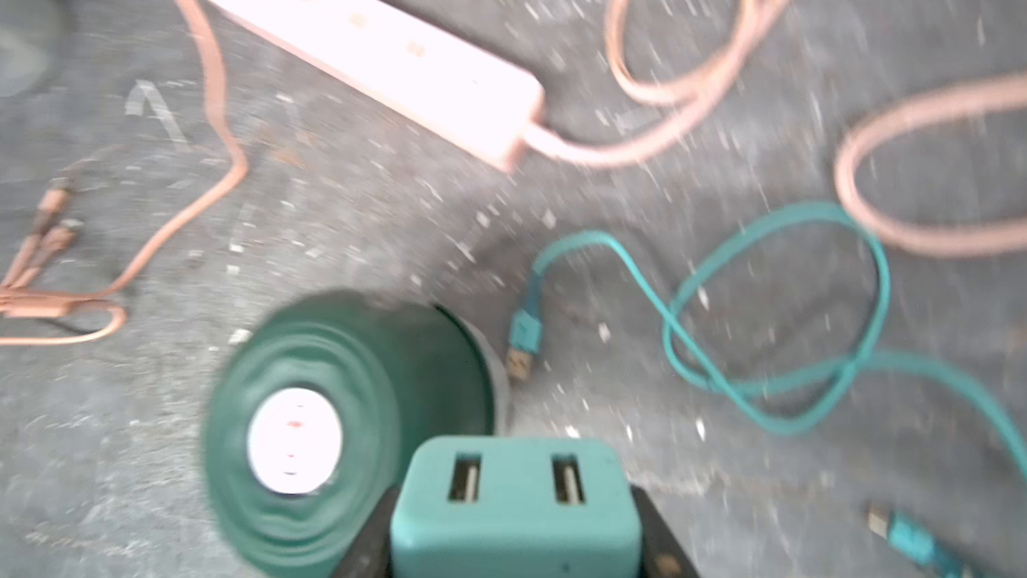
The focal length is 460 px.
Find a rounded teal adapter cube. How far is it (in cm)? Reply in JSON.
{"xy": [515, 545], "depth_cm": 6.9}
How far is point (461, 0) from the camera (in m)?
0.286
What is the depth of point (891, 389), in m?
0.204
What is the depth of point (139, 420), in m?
0.265
